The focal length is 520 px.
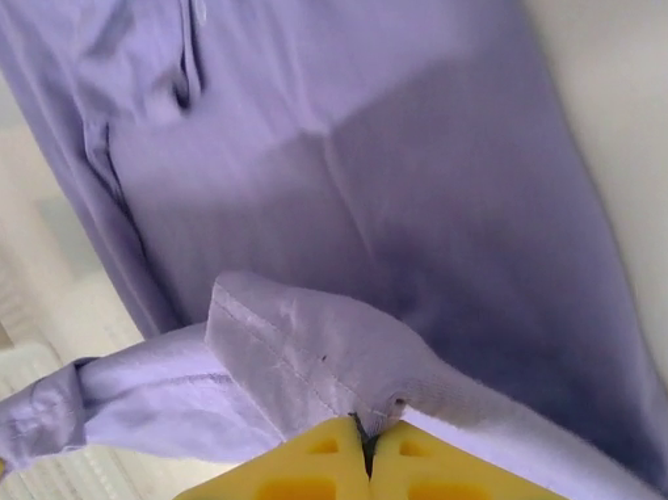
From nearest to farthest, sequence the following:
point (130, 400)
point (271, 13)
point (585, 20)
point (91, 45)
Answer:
point (585, 20) → point (271, 13) → point (130, 400) → point (91, 45)

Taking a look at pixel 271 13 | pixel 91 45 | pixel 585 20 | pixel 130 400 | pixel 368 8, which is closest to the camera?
pixel 585 20

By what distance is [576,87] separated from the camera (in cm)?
13.5

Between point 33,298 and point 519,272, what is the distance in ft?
1.662

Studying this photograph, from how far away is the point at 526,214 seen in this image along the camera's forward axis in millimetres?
157

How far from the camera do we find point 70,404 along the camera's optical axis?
0.235 metres

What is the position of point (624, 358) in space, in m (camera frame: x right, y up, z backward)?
(0.089, -0.034, -0.152)

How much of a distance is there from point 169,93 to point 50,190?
196 millimetres

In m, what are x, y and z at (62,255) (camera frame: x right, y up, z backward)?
(-0.218, -0.005, -0.426)

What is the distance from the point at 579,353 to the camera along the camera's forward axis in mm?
162

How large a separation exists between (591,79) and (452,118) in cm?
4.2

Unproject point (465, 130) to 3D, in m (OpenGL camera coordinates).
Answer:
(0.041, 0.037, -0.160)

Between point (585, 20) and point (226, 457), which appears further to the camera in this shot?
point (226, 457)

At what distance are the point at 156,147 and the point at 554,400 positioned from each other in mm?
223

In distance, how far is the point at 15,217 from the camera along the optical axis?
0.462 metres

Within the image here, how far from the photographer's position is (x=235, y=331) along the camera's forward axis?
0.165m

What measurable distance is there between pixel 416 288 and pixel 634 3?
0.114 meters

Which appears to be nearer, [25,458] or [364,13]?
[364,13]

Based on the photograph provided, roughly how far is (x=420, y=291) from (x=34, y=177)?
13.04 inches

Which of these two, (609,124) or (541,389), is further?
(541,389)

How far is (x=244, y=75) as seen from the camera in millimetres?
213

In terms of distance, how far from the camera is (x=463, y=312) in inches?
7.32

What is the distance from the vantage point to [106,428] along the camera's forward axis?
0.245 m
